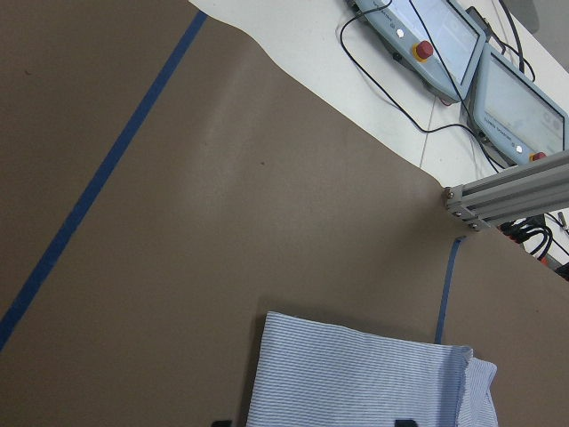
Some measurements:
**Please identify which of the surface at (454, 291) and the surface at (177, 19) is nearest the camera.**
The surface at (177, 19).

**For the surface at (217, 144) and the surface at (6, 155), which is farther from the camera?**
The surface at (217, 144).

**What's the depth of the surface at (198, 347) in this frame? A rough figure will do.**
341 millimetres.

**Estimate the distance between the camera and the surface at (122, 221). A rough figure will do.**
333 millimetres.

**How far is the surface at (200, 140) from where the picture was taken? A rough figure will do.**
386 millimetres.

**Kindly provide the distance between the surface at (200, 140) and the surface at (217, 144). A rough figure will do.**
17 millimetres.

